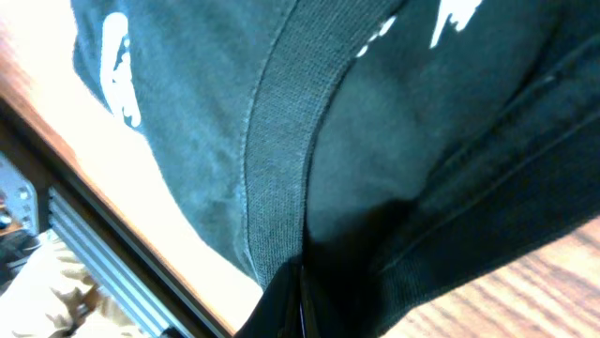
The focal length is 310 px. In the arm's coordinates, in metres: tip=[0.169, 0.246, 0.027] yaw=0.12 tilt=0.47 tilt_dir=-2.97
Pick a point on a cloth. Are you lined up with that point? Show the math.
Cloth: at (369, 130)
Spot straight below the gripper: (314, 253)
Error right in the image ≈ 0.012 m
Error up in the image ≈ 0.045 m
Image right, in the arm's axes = (cos(yaw), sin(yaw)) = (cos(0.12), sin(0.12)) = (0.993, 0.120)
Image up, in the arm's axes = (-sin(yaw), cos(yaw)) = (-0.120, 0.993)
Move = error right × image right + error up × image up = 0.012 × (0.993, 0.120) + 0.045 × (-0.120, 0.993) = (0.007, 0.046) m
Goal = tip + move = (0.169, 0.246) + (0.007, 0.046) = (0.176, 0.292) m
Distance to move = √(0.007² + 0.046²) = 0.047 m
Lined up (within 0.02 m)? 0.047 ≥ 0.02, so no
